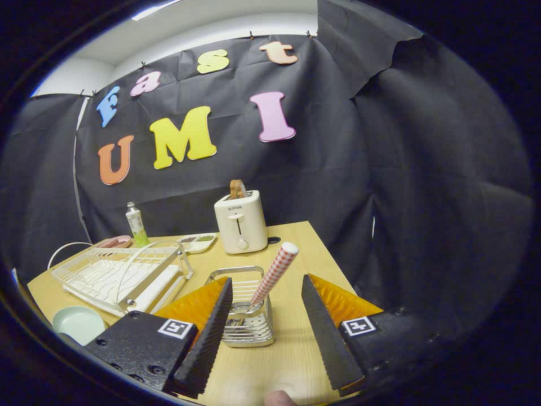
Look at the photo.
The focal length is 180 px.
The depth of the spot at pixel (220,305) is 9.3cm.
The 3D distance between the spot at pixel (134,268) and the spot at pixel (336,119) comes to 107.6cm.
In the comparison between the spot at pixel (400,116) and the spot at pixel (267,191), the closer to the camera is the spot at pixel (400,116).
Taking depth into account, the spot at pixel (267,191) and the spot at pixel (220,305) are 77.3cm apart.
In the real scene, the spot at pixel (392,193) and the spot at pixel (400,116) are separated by 37.8cm, point to point.
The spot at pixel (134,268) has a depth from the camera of 38.4cm.
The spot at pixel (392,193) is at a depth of 65.4cm.
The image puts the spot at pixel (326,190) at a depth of 84.6cm.
